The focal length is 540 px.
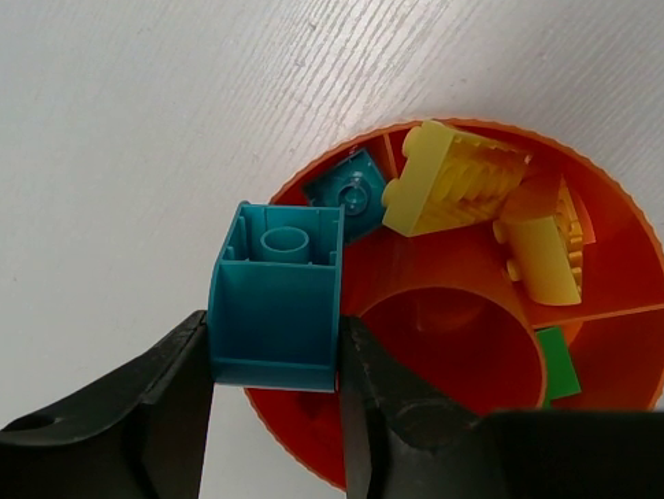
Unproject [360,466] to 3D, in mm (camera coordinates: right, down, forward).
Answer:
(5, 37, 90)

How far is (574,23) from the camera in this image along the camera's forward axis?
0.238 metres

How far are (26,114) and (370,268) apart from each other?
21.9 cm

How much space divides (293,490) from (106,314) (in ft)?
0.522

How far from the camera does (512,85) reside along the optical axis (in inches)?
9.76

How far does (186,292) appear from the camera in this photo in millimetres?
302

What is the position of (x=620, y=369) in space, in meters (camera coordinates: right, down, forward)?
(0.104, 0.043, 0.199)

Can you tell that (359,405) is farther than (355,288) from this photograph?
No

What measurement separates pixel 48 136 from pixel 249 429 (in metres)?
0.206

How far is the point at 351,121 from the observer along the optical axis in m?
0.262

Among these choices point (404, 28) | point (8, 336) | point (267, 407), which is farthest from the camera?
point (8, 336)

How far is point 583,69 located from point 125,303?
0.266 m

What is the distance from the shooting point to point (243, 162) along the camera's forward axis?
27.6 cm

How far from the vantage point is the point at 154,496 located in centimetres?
8.2

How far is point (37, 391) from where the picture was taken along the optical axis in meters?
0.339

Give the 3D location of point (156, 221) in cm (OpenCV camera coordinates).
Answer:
(-9.7, -1.5, 29.2)

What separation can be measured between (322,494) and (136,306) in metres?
0.163

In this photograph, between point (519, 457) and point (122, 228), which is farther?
point (122, 228)

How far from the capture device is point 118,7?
0.261 metres

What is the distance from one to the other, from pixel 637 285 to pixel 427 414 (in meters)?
0.134

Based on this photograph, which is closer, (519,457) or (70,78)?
(519,457)

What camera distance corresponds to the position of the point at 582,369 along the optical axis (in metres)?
0.213

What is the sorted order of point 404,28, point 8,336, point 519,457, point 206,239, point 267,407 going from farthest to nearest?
point 8,336 → point 206,239 → point 404,28 → point 267,407 → point 519,457
